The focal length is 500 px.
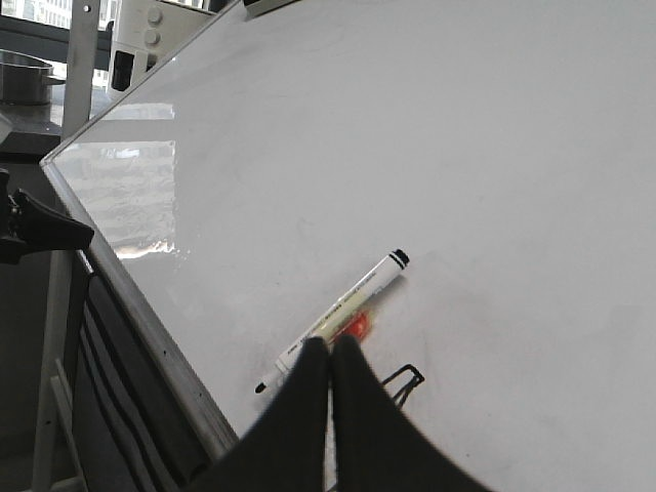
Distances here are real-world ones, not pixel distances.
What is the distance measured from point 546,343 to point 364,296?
12.8 centimetres

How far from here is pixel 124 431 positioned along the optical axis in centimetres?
60.0

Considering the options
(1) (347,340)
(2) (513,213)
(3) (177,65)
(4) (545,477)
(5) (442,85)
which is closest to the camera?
(1) (347,340)

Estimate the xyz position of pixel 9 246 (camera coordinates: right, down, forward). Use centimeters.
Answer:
(-25.1, 0.9, 39.5)

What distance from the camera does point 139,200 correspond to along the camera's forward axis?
61.5cm

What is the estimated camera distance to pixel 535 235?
34.4 cm

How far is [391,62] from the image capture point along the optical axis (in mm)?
553

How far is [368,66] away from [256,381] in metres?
0.372

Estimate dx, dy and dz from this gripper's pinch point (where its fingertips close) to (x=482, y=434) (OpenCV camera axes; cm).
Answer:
(8.3, 7.9, 16.5)

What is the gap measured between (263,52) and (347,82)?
0.665ft

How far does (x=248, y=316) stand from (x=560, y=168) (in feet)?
0.872

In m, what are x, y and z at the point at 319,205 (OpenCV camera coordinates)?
(-0.012, -0.027, 0.460)

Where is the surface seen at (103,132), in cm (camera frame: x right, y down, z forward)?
(-36.0, -16.1, 79.4)

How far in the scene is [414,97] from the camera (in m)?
0.494

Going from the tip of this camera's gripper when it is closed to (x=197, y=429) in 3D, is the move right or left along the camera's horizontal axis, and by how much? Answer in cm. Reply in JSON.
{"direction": "left", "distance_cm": 9.7}

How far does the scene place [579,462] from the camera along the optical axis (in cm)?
25.4

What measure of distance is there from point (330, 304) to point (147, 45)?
1090 millimetres

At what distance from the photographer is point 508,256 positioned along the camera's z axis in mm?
342

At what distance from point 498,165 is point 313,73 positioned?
11.96 inches

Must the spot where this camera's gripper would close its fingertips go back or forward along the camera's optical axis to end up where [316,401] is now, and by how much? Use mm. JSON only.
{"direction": "back", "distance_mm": 34}

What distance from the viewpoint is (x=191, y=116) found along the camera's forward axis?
27.29 inches

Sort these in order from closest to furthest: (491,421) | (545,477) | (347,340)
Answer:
1. (347,340)
2. (545,477)
3. (491,421)

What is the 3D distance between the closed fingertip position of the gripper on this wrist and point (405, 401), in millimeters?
213

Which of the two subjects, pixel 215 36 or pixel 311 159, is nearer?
pixel 311 159

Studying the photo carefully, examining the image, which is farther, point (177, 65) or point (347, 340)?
point (177, 65)

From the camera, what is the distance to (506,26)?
1.643 ft

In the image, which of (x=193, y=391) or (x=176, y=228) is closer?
(x=193, y=391)
